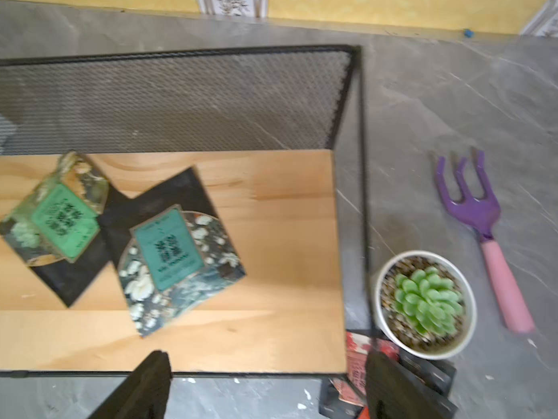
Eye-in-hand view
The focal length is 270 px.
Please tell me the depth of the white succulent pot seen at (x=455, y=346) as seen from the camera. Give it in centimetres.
24.9 cm
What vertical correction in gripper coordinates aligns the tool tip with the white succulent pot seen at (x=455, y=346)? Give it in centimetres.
12.7 cm down
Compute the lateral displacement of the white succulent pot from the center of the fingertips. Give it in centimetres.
17.7 cm right
